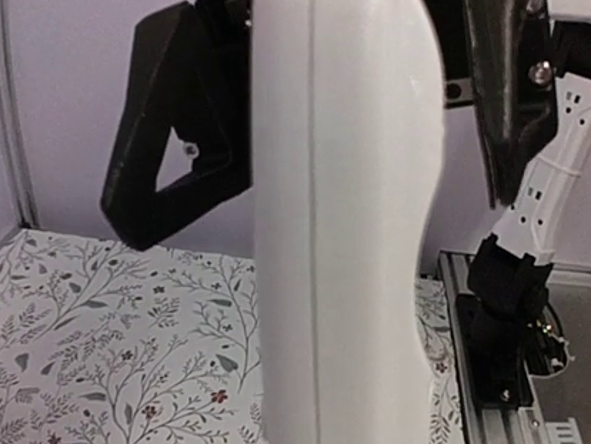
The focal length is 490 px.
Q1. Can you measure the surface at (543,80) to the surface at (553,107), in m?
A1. 0.009 meters.

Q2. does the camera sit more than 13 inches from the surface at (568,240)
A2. Yes.

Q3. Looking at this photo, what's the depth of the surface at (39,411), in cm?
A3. 44.6 centimeters.

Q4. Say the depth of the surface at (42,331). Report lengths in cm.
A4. 55.5 centimeters.

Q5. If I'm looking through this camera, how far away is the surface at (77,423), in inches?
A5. 17.3 inches.

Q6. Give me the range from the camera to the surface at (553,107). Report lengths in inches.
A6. 5.0 inches.

